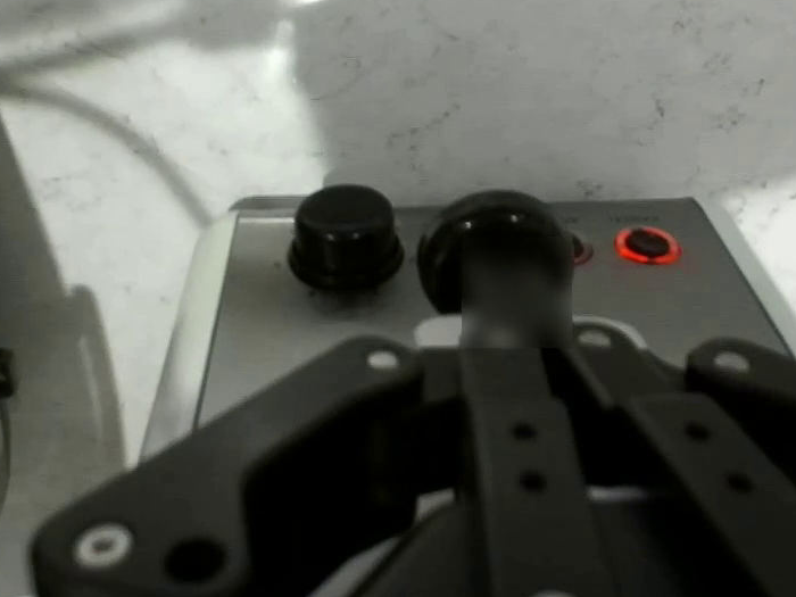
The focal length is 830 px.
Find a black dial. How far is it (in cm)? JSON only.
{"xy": [348, 238], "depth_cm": 20.1}
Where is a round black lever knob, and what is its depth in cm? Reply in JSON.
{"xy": [450, 248], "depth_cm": 17.4}
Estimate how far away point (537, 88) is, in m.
0.242
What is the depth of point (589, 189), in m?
0.262
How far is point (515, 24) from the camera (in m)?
0.231
